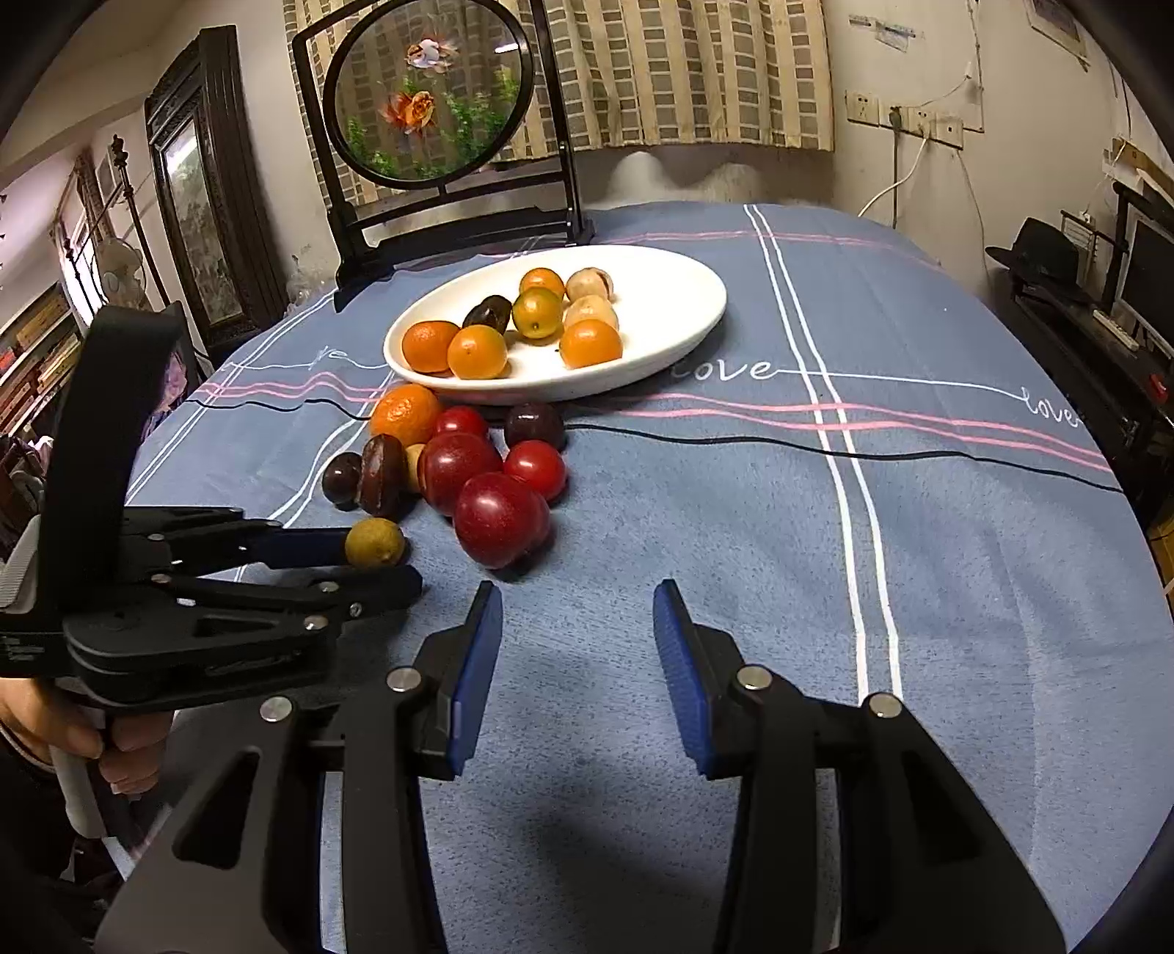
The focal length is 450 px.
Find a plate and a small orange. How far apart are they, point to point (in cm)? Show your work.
Plate: pixel (670, 299), depth ~ 33.2 cm
Small orange: pixel (588, 343), depth ~ 25.1 cm
Offset in the image plane ~ 9.2 cm
Depth offset = 33.2 - 25.1 = 8.1 cm
Total distance = sqrt(offset in the image plane**2 + depth offset**2) = sqrt(9.2**2 + 8.1**2) = 12.3 cm
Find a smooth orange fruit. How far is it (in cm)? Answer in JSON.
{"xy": [478, 356], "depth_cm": 26.4}
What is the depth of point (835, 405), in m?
0.21
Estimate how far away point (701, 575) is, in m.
0.17
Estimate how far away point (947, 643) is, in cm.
11.7
